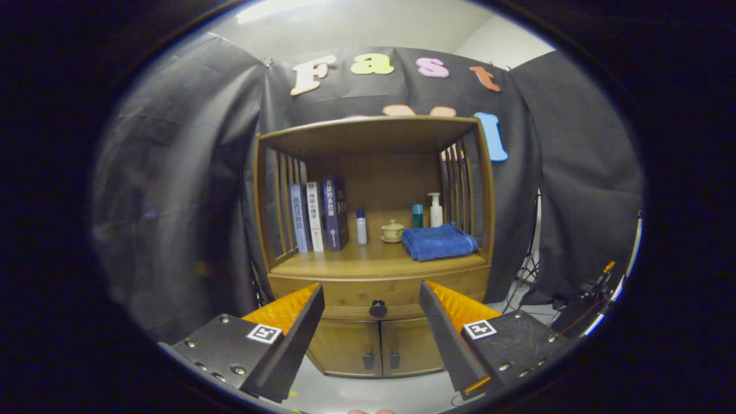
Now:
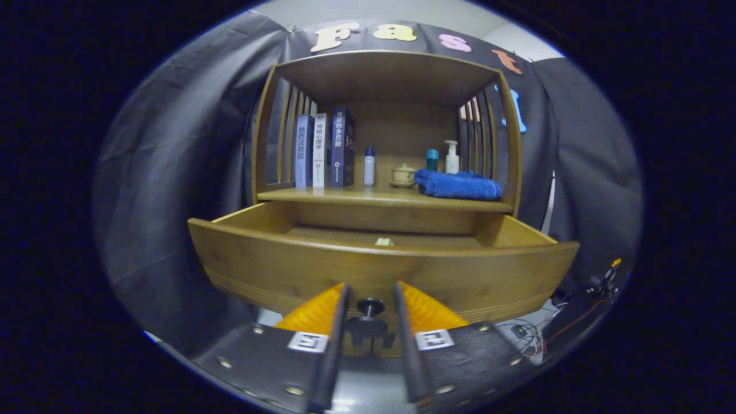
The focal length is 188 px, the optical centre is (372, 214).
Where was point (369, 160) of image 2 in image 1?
[360, 221]
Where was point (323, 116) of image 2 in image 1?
[313, 185]
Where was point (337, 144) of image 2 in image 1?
[330, 213]
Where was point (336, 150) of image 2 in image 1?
[330, 219]
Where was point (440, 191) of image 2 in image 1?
[423, 257]
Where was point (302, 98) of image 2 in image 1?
[290, 162]
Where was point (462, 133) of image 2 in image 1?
[444, 178]
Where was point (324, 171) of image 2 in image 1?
[322, 237]
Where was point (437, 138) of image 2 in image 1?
[422, 188]
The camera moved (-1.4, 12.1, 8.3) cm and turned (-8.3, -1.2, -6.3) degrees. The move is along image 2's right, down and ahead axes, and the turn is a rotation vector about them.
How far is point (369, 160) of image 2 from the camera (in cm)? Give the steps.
Match in image 1: (360, 221)
Lens distortion: too large to triangulate
Estimated depth ≈ 55.6 cm
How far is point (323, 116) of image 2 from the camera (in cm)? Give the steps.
Match in image 1: (313, 185)
Lens distortion: too large to triangulate
Estimated depth ≈ 46.9 cm
